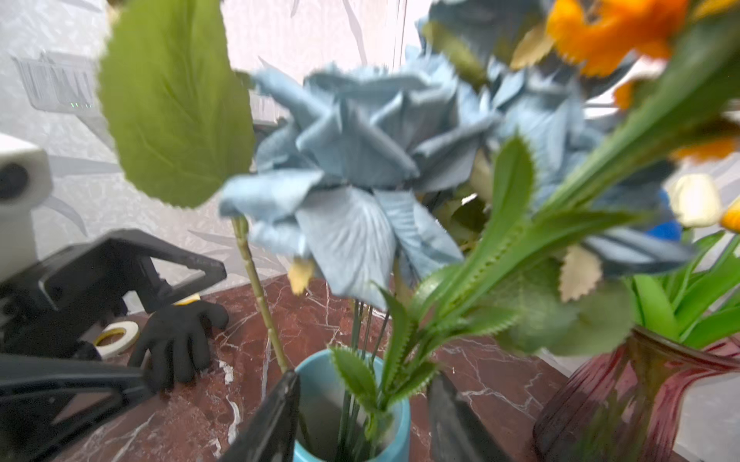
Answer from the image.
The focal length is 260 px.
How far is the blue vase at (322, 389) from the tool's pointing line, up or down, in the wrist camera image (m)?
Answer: 0.076 m down in the wrist view.
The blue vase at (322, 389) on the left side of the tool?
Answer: yes
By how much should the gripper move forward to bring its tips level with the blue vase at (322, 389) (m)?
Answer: About 0.048 m.
